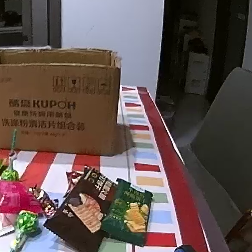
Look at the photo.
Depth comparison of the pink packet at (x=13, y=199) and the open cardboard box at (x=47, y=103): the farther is the open cardboard box.
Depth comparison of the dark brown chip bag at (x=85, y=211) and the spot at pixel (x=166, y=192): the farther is the spot at pixel (x=166, y=192).
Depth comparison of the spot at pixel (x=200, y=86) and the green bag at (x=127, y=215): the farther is the spot at pixel (x=200, y=86).
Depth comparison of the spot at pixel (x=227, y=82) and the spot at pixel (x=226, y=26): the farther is the spot at pixel (x=226, y=26).
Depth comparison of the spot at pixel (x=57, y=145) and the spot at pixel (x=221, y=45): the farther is the spot at pixel (x=221, y=45).
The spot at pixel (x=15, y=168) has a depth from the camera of 36.2 cm.
